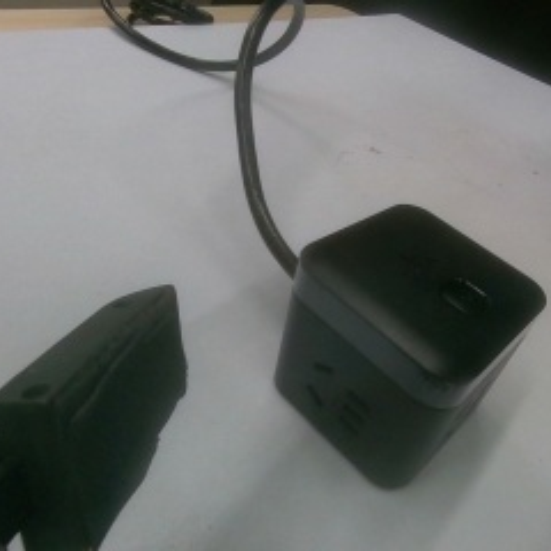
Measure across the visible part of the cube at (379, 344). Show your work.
Real size ≈ 7.8 cm
Edge pixels: (321, 432), (456, 229)
Apparent size = √((456 − 321)² + (432 − 229)²) = 244 px
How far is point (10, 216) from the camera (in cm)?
20.4
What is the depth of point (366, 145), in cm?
32.8
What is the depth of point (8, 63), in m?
0.294
